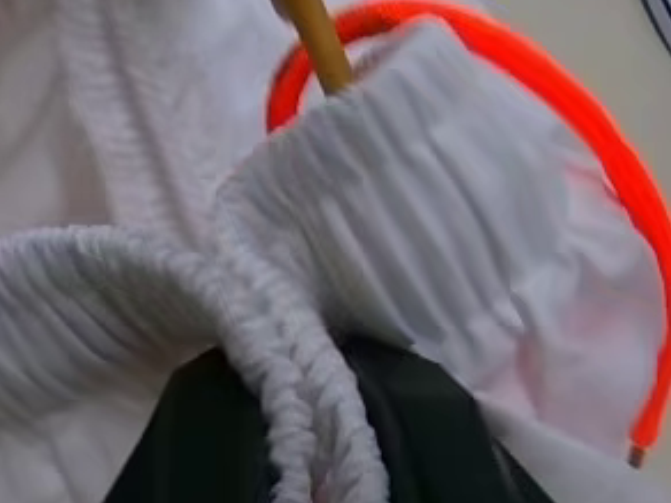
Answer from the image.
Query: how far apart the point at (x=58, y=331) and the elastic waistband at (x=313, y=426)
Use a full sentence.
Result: A string stretched from the point at (x=58, y=331) to the elastic waistband at (x=313, y=426) would measure 3.2cm.
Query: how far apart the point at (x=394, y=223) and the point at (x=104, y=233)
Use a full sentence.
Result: A string stretched from the point at (x=394, y=223) to the point at (x=104, y=233) would measure 2.7cm.
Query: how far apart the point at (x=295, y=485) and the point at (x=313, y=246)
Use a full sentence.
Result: A string stretched from the point at (x=295, y=485) to the point at (x=313, y=246) would measure 2.4cm.
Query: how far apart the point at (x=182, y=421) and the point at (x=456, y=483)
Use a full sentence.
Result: A string stretched from the point at (x=182, y=421) to the point at (x=456, y=483) would measure 2.1cm.
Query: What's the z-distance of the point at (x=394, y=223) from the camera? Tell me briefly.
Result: Measured from the camera, the point at (x=394, y=223) is 8.5cm away.
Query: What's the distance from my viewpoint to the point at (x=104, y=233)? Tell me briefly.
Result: The point at (x=104, y=233) sits 8.4cm from the camera.
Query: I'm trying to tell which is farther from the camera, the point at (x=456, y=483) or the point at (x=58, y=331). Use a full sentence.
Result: From the camera's viewpoint, the farther of the point at (x=456, y=483) and the point at (x=58, y=331) is the point at (x=58, y=331).
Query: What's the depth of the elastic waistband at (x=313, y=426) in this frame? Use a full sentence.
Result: Along the camera's viewing axis, the elastic waistband at (x=313, y=426) is 7.1cm out.
